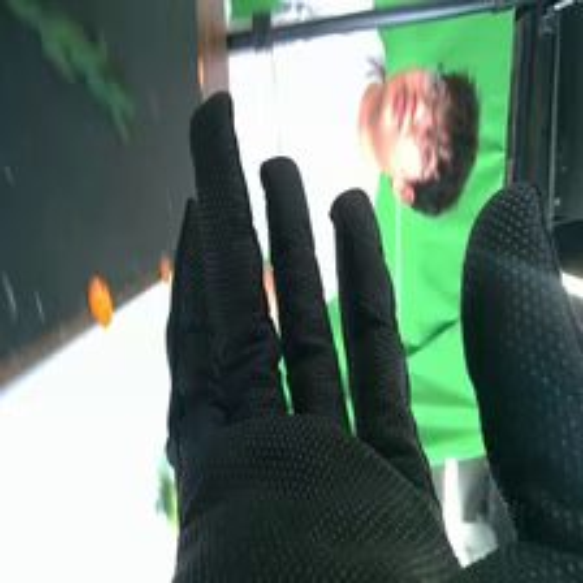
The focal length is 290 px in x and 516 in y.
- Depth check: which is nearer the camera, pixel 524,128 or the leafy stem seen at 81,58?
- the leafy stem seen at 81,58
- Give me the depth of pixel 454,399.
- 158.8 centimetres
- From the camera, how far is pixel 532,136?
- 207.4 centimetres
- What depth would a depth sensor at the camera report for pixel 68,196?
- 16.8 centimetres
